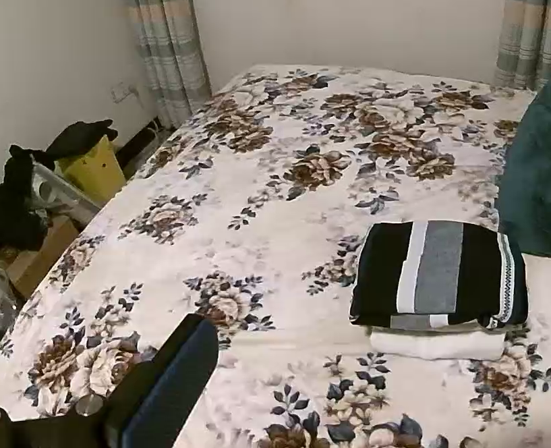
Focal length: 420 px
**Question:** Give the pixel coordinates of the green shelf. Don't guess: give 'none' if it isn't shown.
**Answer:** none

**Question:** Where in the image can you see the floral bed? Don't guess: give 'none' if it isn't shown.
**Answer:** (x=314, y=169)

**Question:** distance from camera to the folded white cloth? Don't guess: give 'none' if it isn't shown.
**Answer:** Approx. 64.3 cm.

